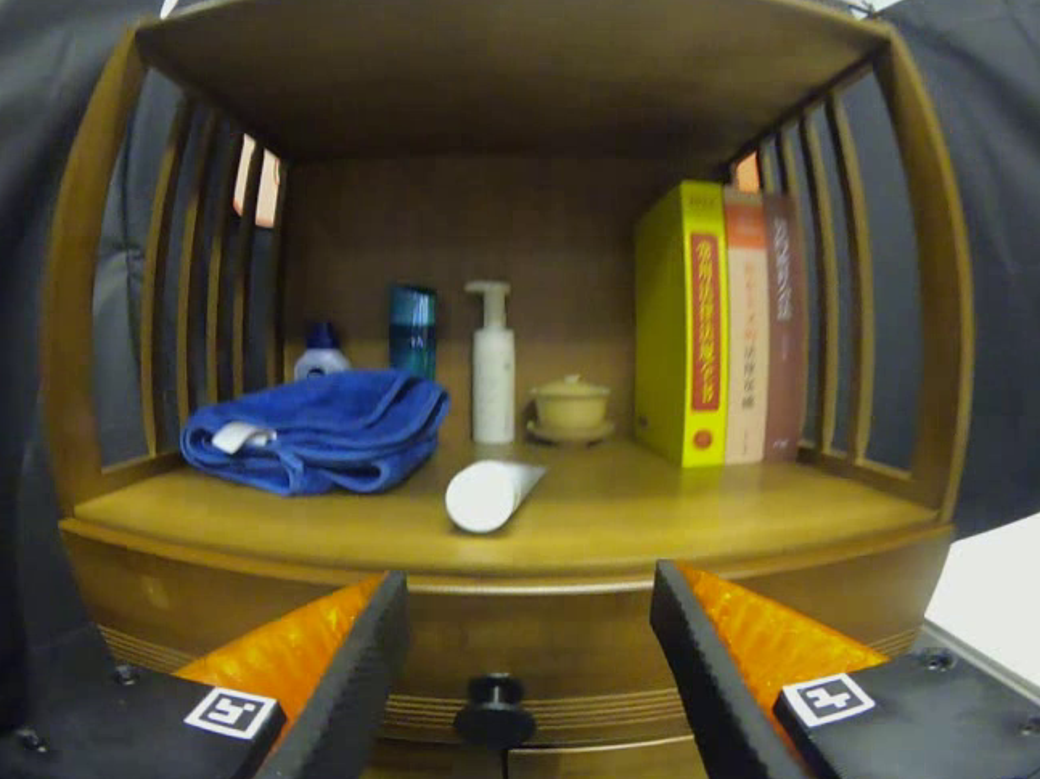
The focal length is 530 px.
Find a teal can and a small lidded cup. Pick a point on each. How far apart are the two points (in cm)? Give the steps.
Teal can: pixel (412, 330), depth ≈ 60.1 cm
Small lidded cup: pixel (569, 405), depth ≈ 56.3 cm
Offset in the image plane ≈ 20.4 cm
Depth offset = 60.1 - 56.3 = 3.8 cm
Straight-line distance = √(offset in the image plane² + depth offset²) = √(20.4² + 3.8²) = 20.8 cm
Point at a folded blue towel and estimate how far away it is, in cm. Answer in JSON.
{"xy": [320, 429], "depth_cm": 37.0}
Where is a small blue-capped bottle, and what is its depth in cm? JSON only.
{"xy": [320, 352], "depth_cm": 61.8}
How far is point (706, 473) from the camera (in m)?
0.431
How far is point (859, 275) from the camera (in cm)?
36.9
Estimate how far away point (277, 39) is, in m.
0.309
